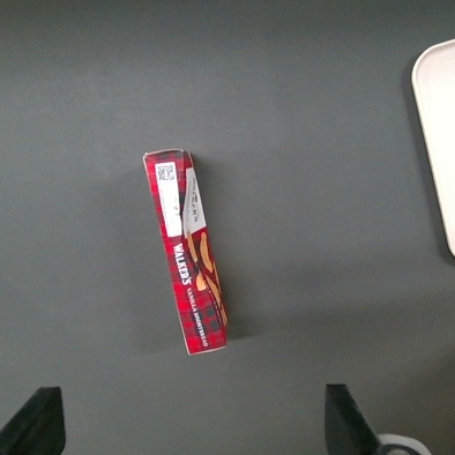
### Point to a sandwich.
not in the image

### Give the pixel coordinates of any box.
[188, 251]

